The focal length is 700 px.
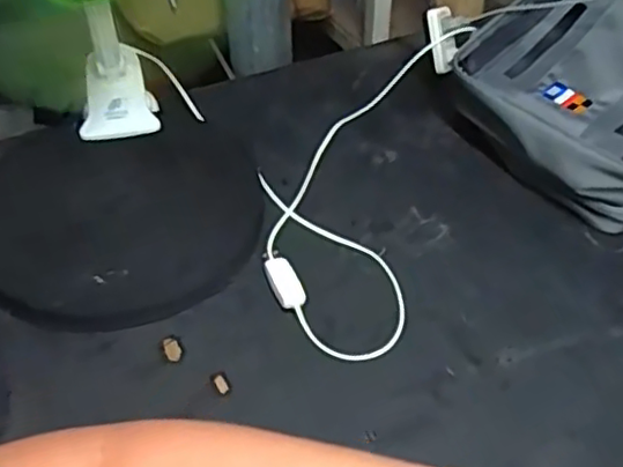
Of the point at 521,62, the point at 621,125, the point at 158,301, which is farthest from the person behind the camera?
the point at 521,62

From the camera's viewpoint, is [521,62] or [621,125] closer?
[621,125]

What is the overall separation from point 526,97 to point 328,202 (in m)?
0.24

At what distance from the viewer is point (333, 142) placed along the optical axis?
2.646ft

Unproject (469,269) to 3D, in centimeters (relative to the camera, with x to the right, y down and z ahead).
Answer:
(15.6, 3.6, 68.5)

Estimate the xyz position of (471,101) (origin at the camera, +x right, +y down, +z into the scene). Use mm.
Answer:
(194, -161, 840)

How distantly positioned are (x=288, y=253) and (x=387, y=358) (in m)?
0.15

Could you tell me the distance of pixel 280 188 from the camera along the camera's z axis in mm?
762

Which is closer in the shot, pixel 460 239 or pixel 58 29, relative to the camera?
pixel 460 239

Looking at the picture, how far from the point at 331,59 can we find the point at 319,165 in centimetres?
23.5

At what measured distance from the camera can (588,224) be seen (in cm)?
72.1

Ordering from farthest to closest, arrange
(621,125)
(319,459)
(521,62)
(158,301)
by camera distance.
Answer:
(521,62), (621,125), (158,301), (319,459)

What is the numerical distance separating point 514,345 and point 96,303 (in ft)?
1.21

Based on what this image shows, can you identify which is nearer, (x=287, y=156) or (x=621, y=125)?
(x=621, y=125)

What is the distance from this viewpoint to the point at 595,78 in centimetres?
74.5

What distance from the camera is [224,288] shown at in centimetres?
65.4

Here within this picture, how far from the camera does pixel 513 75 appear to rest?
0.76 meters

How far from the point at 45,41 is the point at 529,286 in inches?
45.78

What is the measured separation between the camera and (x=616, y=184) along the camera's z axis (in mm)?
667

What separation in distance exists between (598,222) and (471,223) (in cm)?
13.1

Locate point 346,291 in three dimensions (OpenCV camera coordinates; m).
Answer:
(0.033, 0.054, 0.656)

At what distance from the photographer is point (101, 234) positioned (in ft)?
2.23

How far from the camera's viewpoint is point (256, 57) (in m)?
1.24
